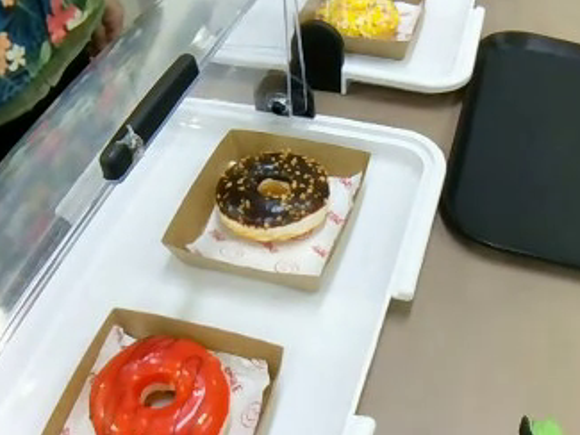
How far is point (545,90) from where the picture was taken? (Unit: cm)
Roughly 64.7cm.
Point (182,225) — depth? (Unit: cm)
About 50.1cm from the camera.
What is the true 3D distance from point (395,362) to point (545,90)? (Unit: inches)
roughly 14.7in
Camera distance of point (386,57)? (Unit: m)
0.678m, roughly.
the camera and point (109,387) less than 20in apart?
Yes
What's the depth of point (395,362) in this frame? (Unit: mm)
441mm from the camera.
